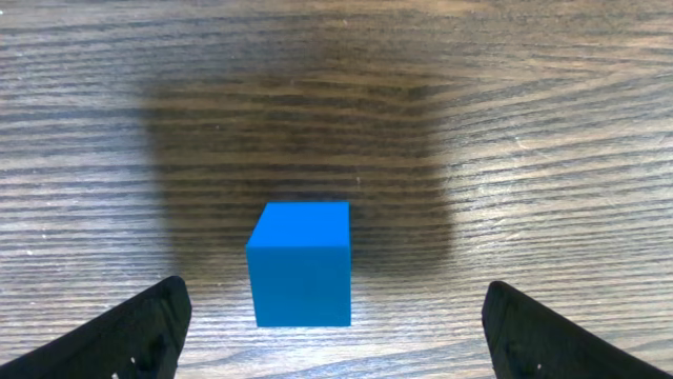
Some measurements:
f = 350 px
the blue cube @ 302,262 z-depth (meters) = 0.084
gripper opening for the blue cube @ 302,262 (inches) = 1.0
